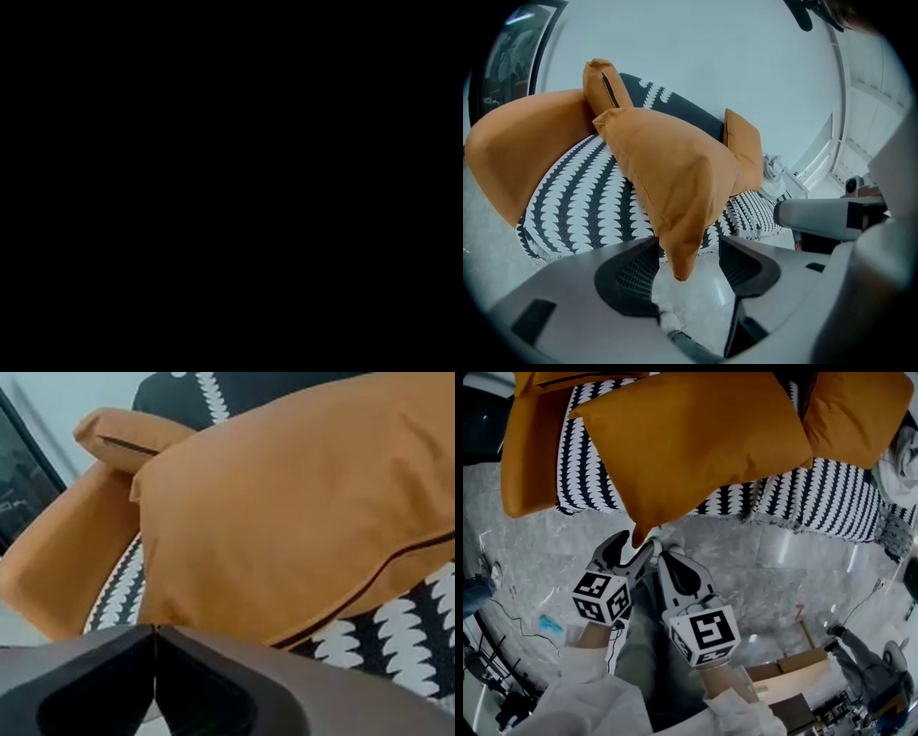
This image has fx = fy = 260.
Comparing the spot at pixel (126, 383) and the cushion at (354, 498), the smaller distance from the camera belongs to the cushion at (354, 498).
Comparing the spot at pixel (48, 442) and the spot at pixel (7, 420), the smaller distance from the camera belongs to the spot at pixel (7, 420).
Comparing the spot at pixel (70, 663) and the spot at pixel (4, 507), the smaller distance from the camera belongs to the spot at pixel (70, 663).
Comparing the spot at pixel (305, 420) and the spot at pixel (44, 650), the smaller distance from the camera belongs to the spot at pixel (44, 650).
The straight-line distance between the spot at pixel (7, 420) and the cushion at (354, 498) is 117.3cm.
